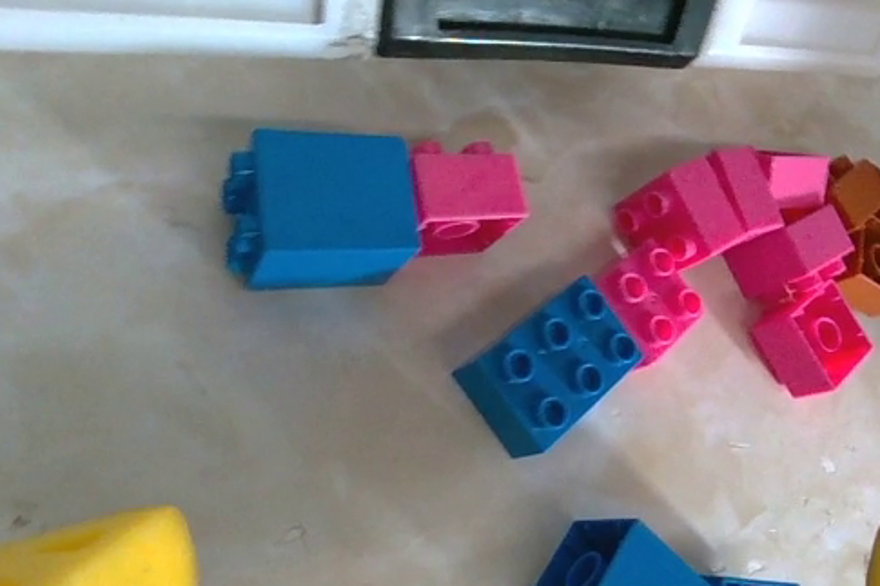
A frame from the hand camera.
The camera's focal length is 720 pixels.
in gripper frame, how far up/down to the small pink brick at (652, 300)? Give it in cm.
You'd move 3.2 cm down.

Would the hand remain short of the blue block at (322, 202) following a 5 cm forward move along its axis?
yep

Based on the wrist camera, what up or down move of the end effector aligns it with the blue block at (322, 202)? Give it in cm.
Target offset 1.5 cm up.

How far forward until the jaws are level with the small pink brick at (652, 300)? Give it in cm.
About 13.5 cm.

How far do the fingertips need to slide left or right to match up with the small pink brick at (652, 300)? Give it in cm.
That's 3.9 cm to the right.

